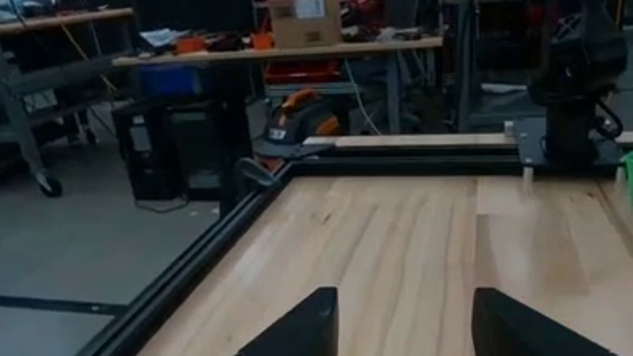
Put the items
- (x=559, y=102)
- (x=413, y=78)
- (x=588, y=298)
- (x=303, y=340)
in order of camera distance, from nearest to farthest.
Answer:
(x=303, y=340) < (x=588, y=298) < (x=559, y=102) < (x=413, y=78)

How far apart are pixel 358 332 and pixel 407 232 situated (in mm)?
174

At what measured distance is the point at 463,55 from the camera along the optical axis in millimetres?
2458

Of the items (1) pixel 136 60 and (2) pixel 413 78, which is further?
(2) pixel 413 78

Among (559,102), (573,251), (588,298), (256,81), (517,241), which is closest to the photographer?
(588,298)

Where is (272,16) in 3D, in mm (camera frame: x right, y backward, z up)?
(-210, -2738, 803)

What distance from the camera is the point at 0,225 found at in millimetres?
3072

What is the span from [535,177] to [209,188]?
263.2 cm

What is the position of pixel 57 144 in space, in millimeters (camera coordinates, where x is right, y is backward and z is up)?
(-2127, -4581, 262)

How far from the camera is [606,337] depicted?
0.344m

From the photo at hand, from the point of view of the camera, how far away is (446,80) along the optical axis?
10.962 feet

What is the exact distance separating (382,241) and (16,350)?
1852mm

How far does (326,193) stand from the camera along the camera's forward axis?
26.25 inches

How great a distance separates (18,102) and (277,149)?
1963mm

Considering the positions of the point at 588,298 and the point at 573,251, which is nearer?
the point at 588,298

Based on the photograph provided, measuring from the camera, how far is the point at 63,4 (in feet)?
14.670

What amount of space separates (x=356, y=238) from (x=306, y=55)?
231.0cm

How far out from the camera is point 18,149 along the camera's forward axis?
3.876 metres

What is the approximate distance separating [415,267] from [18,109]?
11.566ft

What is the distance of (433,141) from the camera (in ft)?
2.573

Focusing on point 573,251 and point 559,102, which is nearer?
point 573,251

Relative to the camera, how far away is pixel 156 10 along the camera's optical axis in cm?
479.0

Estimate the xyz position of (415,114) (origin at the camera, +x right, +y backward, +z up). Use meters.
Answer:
(0.612, -3.224, 0.390)
